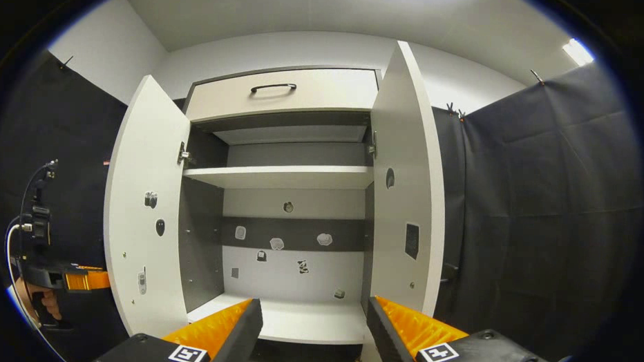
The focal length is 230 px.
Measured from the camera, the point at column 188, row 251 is 22.4 centimetres away.
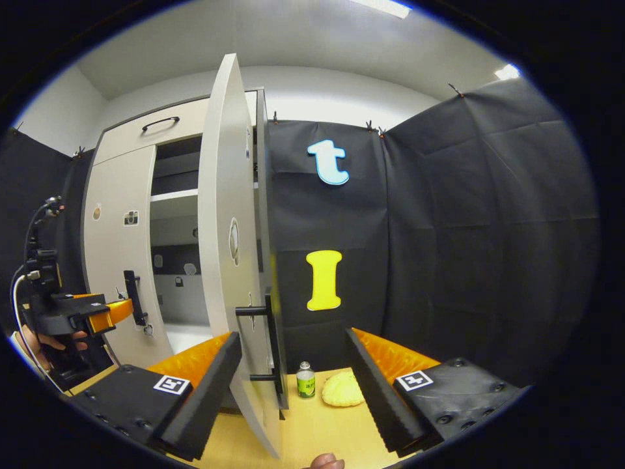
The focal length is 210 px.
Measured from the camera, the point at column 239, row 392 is 6.2 centimetres away.
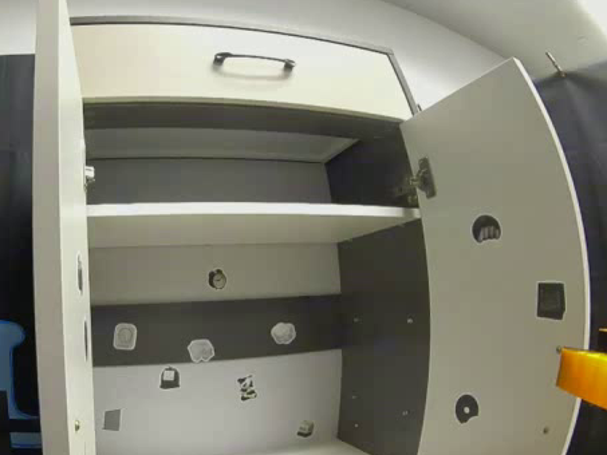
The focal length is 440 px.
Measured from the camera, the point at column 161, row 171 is 72.5 centimetres away.
